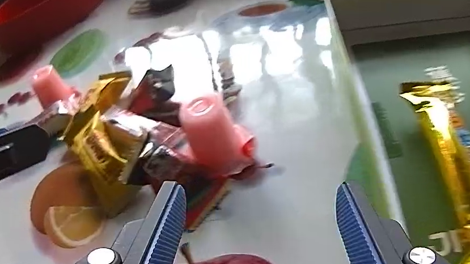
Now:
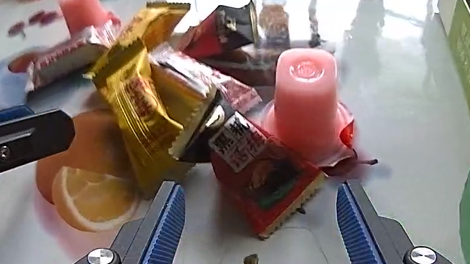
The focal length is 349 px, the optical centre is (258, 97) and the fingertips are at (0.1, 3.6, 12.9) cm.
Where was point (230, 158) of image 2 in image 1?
[161, 177]
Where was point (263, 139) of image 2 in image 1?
[181, 160]
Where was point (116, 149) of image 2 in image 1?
[86, 187]
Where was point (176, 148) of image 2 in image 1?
[123, 176]
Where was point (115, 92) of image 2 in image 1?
[80, 146]
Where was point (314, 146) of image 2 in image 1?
[220, 160]
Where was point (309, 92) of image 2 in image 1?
[203, 122]
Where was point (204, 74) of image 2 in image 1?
[141, 123]
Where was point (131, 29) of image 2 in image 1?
[88, 98]
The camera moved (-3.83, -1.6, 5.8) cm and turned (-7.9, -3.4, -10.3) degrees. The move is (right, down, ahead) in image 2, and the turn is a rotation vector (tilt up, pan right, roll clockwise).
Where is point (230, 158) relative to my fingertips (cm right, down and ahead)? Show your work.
Same point in image 1: (161, 177)
Lens distortion: too large to triangulate
Estimated depth ~ 14.3 cm
Right of the camera = (x - centre x) * depth / focal length = (230 - 258) * 14.3 / 349 = -1.1 cm
Down from the camera = (y - centre y) * depth / focal length = (158 - 97) * 14.3 / 349 = 2.5 cm
From the fingertips = (right, down, depth) - fingertips = (-1.1, 2.5, 14.3) - (0.1, 3.6, 12.9) = (-1.2, -1.1, 1.4) cm
If I closed now, would that point be between the fingertips? no
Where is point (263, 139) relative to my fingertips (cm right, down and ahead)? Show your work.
Same point in image 1: (181, 160)
Lens distortion: small
Corrected for the turn = (181, 160) rotated by (7.9, 3.4, 10.3) degrees = (198, 98)
Shift in x = 198 - 263 = -65 px
Pixels from centre = 198 - 258 = -60 px
Depth = (focal length * move right - pixels from centre * move ahead) / shift = (349 * (-3.83) - (-60) * 5.8) / (-65) = (-1336.67 - (-348)) / (-65) = -988.67 / (-65) = 15.2 cm
Right of the camera = (x - centre x) * depth / focal length = (263 - 258) * 15.2 / 349 = 0.2 cm
Down from the camera = (y - centre y) * depth / focal length = (139 - 97) * 15.2 / 349 = 1.8 cm
From the fingertips = (right, down, depth) - fingertips = (0.2, 1.8, 15.2) - (0.1, 3.6, 12.9) = (0.1, -1.8, 2.3) cm
If I closed now, would that point be between the fingertips? no
